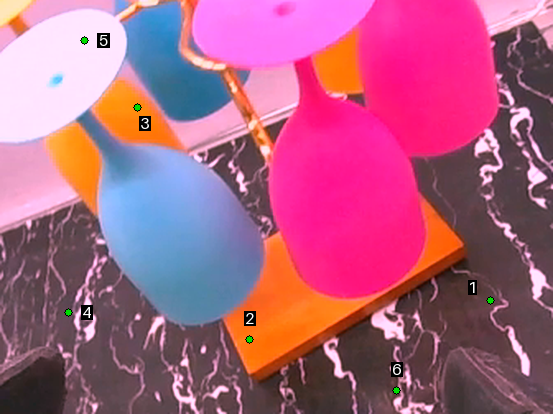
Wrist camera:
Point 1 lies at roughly 523 mm from the camera.
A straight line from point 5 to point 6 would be 352 mm long.
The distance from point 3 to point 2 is 233 mm.
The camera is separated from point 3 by 423 mm.
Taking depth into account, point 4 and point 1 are 429 mm apart.
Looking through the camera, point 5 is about 295 mm away.
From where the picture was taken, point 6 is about 504 mm away.
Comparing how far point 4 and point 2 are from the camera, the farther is point 4.
